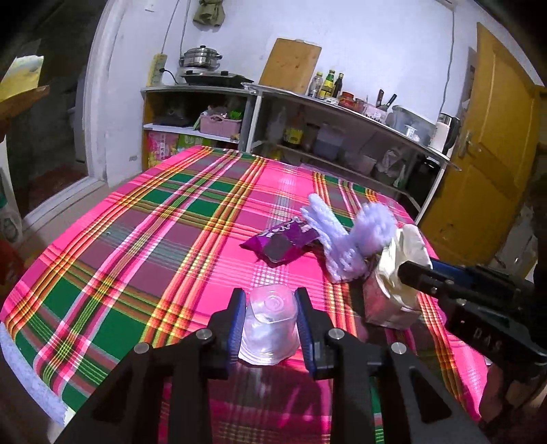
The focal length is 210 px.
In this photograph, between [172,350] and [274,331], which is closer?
[172,350]

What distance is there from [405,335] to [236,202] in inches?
11.00

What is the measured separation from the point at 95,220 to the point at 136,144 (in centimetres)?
119.5

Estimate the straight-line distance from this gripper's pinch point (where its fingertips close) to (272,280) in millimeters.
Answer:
70

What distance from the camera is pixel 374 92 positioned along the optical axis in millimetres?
1000

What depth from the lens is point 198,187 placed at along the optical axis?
0.313m

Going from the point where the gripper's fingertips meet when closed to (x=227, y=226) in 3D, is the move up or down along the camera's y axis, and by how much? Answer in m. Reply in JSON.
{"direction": "up", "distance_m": 0.049}

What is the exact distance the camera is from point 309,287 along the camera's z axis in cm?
20.3

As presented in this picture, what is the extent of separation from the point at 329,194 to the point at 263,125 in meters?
0.921

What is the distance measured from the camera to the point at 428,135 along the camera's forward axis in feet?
2.816

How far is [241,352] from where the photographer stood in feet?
0.391

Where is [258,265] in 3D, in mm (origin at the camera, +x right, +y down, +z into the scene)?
(-13, 27, 212)

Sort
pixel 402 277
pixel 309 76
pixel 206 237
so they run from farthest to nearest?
1. pixel 309 76
2. pixel 206 237
3. pixel 402 277

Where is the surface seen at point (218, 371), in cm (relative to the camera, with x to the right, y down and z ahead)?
(-1.9, 4.7, 6.2)

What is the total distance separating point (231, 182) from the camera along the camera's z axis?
356 millimetres

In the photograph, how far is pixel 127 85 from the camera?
0.724 metres

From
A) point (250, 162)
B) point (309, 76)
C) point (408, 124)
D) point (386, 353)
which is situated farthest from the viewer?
point (309, 76)

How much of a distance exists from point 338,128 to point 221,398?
1333mm

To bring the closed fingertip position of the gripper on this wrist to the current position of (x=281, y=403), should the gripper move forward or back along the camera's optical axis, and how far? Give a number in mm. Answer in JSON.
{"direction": "back", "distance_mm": 22}

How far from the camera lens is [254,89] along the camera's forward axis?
816mm

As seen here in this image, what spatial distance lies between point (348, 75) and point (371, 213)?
1369 mm

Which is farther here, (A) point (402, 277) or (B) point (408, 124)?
(B) point (408, 124)

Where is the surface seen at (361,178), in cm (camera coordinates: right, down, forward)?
(57.5, -38.6, 121.9)

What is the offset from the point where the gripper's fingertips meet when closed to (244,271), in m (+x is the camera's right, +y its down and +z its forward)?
(-0.026, -0.003, 0.071)

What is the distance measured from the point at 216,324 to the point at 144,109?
140.4cm

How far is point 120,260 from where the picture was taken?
0.548 feet

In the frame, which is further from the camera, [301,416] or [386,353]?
[301,416]
